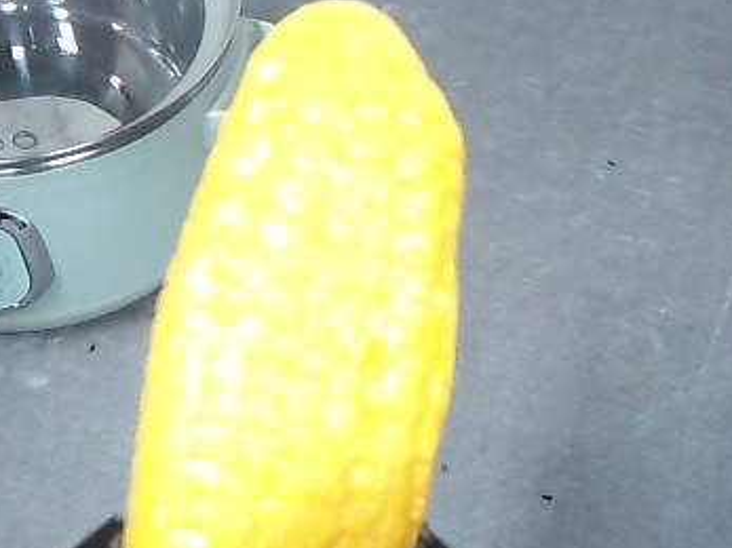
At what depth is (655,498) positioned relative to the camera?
49.4cm

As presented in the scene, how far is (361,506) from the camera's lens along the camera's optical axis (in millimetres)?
101

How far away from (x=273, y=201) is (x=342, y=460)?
29 millimetres

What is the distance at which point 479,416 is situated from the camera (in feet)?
1.663

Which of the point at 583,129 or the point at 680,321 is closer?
the point at 680,321

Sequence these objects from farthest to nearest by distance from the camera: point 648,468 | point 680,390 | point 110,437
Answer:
point 680,390
point 648,468
point 110,437

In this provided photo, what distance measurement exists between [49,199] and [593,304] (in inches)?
12.43

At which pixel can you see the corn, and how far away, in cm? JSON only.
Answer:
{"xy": [294, 401], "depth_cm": 9.9}

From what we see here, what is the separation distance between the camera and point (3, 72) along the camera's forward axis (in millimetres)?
556

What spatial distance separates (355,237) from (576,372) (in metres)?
0.448

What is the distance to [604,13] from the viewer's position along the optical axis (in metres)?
0.727

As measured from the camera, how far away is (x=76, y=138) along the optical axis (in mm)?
554

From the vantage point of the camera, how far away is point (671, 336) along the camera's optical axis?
0.559 m

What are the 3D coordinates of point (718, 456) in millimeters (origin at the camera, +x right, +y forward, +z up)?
(184, 515, -97)

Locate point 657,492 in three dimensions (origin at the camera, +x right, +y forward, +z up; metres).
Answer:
(0.148, 0.497, -0.112)

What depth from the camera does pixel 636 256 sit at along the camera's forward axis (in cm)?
59.1

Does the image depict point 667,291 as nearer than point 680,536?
No

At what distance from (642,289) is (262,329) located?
506 mm
